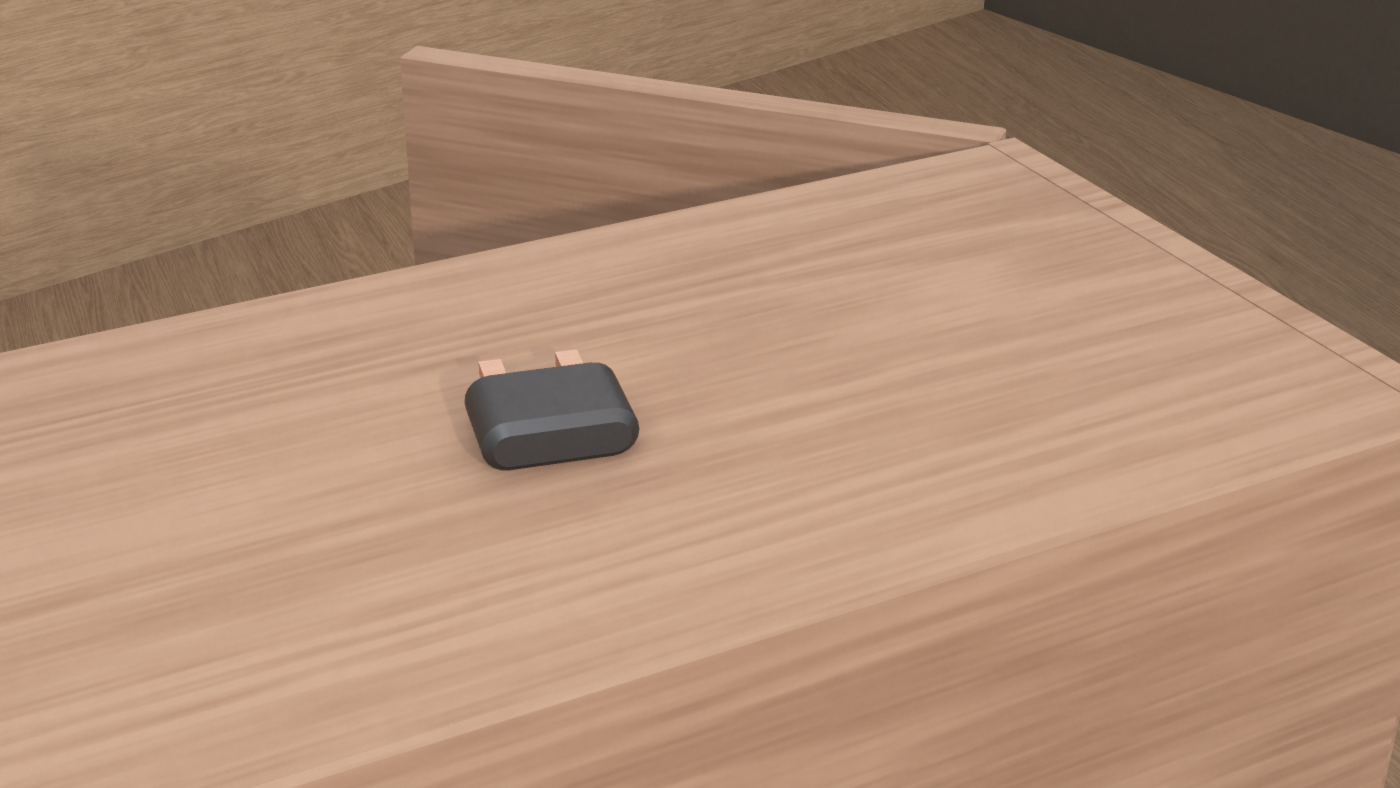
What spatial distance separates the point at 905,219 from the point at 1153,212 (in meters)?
3.254

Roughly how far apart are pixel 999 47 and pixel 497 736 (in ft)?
14.170

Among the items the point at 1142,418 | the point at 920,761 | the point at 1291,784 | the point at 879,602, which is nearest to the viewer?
the point at 879,602

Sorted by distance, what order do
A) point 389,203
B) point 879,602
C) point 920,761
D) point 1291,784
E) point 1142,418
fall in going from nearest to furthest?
point 879,602 → point 920,761 → point 1142,418 → point 1291,784 → point 389,203

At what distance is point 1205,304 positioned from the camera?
612 millimetres

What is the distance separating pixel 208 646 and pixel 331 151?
3411mm

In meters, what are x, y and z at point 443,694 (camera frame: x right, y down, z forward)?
(-0.057, 0.067, 0.444)

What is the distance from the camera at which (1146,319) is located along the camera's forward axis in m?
0.603

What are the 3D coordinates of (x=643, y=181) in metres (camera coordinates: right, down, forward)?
(-0.022, -0.084, 0.786)

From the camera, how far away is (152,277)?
353.7cm

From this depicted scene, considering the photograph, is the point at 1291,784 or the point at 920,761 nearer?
the point at 920,761

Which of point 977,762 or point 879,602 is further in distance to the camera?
point 977,762

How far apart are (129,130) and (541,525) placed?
3175mm

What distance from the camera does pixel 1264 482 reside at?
0.524 meters

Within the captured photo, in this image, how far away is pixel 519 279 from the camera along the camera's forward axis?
2.048 feet

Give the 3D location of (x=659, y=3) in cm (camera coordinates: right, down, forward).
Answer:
(-8.5, -82.0, 416.1)

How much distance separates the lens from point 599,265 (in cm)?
63.3

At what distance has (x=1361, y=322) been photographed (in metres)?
3.415

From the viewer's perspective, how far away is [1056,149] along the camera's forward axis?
13.363ft

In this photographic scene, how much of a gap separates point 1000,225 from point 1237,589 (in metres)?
0.171

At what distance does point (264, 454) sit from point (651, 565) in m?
0.117

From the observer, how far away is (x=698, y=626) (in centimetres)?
46.6
